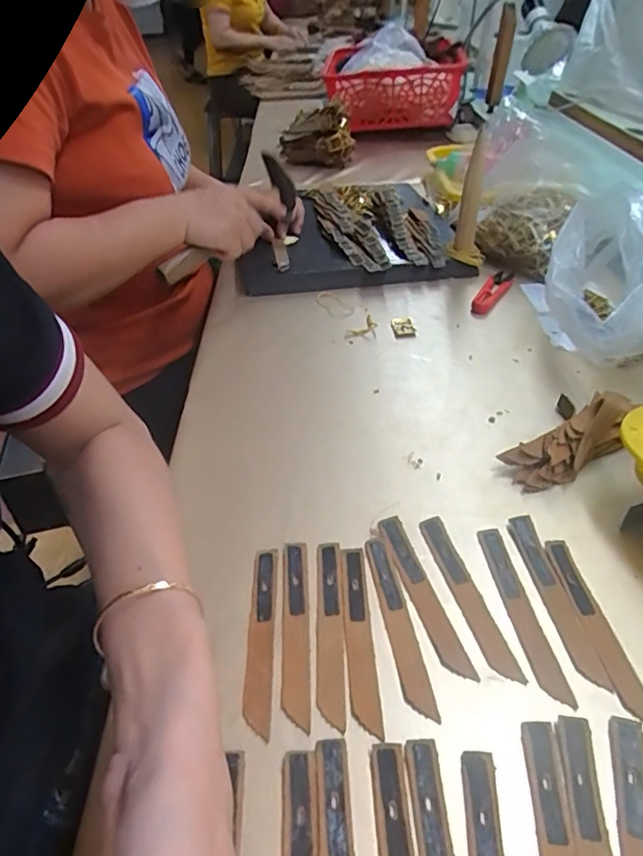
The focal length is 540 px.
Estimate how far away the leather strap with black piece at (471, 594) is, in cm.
36.9
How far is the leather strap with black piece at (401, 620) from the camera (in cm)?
35.5
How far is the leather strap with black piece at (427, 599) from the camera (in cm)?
37.0
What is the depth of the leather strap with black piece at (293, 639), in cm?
35.3
